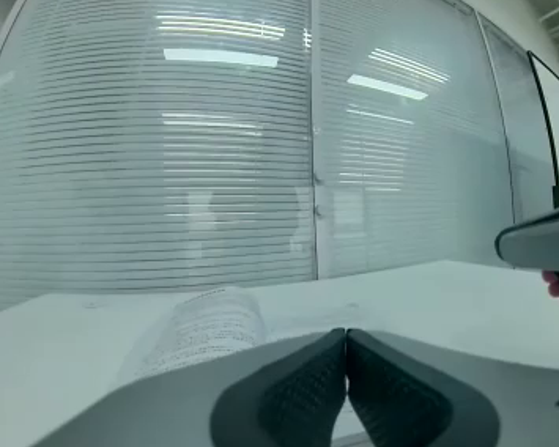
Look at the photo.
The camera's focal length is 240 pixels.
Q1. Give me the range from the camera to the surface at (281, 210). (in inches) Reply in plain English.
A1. Along the camera's viewing axis, the surface at (281, 210) is 25.6 inches out.

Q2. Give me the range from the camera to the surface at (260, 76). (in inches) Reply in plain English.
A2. Along the camera's viewing axis, the surface at (260, 76) is 25.2 inches out.

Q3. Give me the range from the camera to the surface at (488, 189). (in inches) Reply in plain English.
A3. Along the camera's viewing axis, the surface at (488, 189) is 30.7 inches out.

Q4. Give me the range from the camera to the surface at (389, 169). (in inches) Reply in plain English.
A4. Along the camera's viewing axis, the surface at (389, 169) is 27.7 inches out.

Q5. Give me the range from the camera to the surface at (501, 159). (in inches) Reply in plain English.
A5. Along the camera's viewing axis, the surface at (501, 159) is 31.3 inches out.

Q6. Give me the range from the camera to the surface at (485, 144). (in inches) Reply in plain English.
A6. Along the camera's viewing axis, the surface at (485, 144) is 30.6 inches out.

